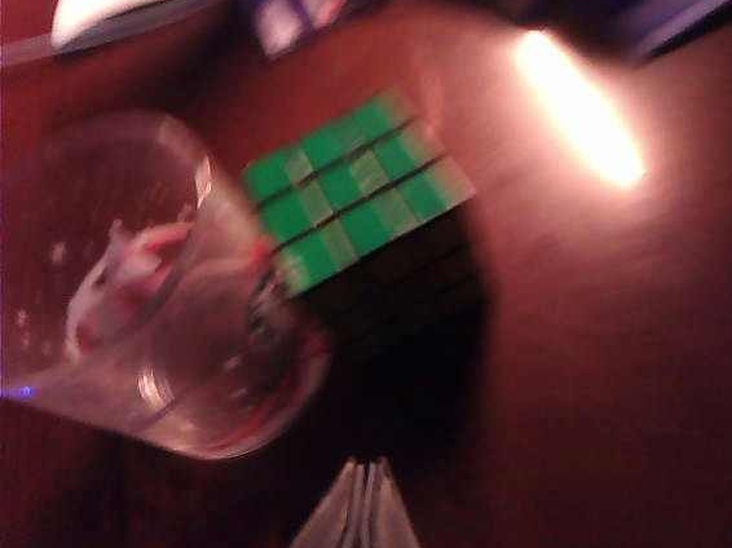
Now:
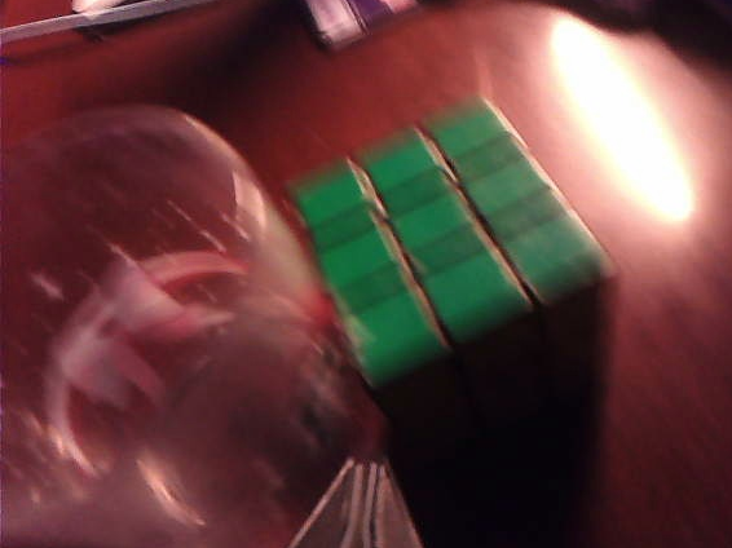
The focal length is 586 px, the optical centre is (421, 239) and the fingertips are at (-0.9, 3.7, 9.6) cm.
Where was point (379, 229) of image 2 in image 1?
[309, 199]
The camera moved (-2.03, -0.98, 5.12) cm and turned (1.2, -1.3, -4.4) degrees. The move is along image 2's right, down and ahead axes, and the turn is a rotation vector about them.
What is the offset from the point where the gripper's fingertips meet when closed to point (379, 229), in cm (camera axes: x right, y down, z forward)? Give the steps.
Same point in image 1: (309, 199)
Lens distortion: small
Without the rotation = (309, 199) rotated by (-1.2, 1.3, 4.4) degrees = (326, 204)
Shift in x = 326 - 379 = -53 px
Pixels from centre = 326 - 421 = -95 px
Depth = (focal length × move right - pixels from centre × move ahead) / shift = (586 × (-2.03) - (-95) × 5.12) / (-53) = (-1189.58 - (-486.4)) / (-53) = -703.18 / (-53) = 13.3 cm
Right of the camera = (x - centre x) × depth / focal length = (379 - 421) × 13.3 / 586 = -1.0 cm
Down from the camera = (y - centre y) × depth / focal length = (229 - 239) × 13.3 / 586 = -0.2 cm
Offset = (right, down, depth) - fingertips = (-1.0, -0.2, 13.3) - (-0.9, 3.7, 9.6) = (-0.1, -3.9, 3.7) cm
Between the fingers? no
